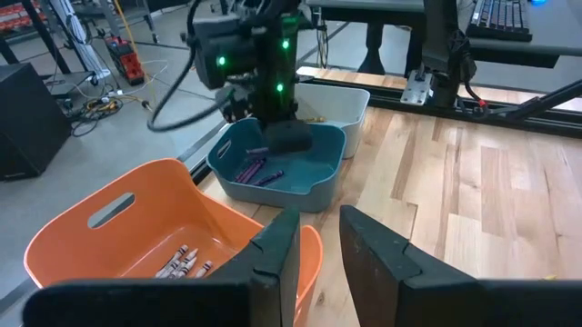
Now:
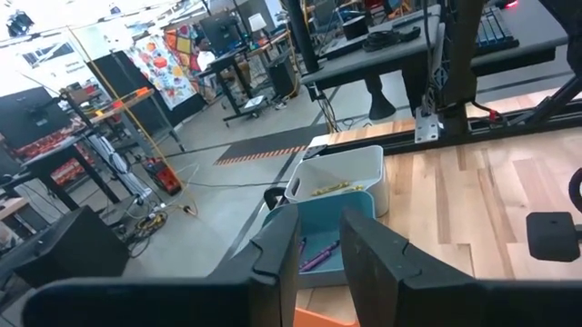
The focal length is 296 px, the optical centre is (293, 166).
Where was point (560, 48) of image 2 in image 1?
[565, 58]
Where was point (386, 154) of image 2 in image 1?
[368, 104]
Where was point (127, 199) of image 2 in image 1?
[80, 73]
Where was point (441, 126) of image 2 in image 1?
[430, 94]
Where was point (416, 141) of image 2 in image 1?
[401, 100]
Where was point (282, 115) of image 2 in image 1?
hidden
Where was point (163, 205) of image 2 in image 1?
[120, 93]
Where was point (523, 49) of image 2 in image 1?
[529, 47]
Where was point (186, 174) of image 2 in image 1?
[153, 69]
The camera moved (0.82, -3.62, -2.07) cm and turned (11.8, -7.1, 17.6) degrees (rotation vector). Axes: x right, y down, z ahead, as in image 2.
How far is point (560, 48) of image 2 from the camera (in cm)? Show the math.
Match in image 1: (565, 58)
Lens distortion: small
Without the rotation = (565, 58) rotated by (-11.8, 7.1, -17.6) degrees = (573, 30)
Disparity in y = 30 − 48 = -18 px
Pixels from centre = 30 − 166 = -136 px
Depth = (focal length × move down − pixels from centre × move ahead) ÷ disparity = (296 × (-3.62) − (-136) × (-2.07)) ÷ (-18) = (-1071.52 − 281.52) ÷ (-18) = -1353.04 ÷ (-18) = 75.2 cm
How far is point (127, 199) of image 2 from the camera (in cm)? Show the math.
Match in image 1: (80, 73)
Lens distortion: small
Without the rotation = (80, 73) rotated by (-11.8, 7.1, -17.6) degrees = (127, 196)
Disparity in y = 196 − 199 = -3 px, too small to triangulate
Estimated depth ≈ 343.7 cm
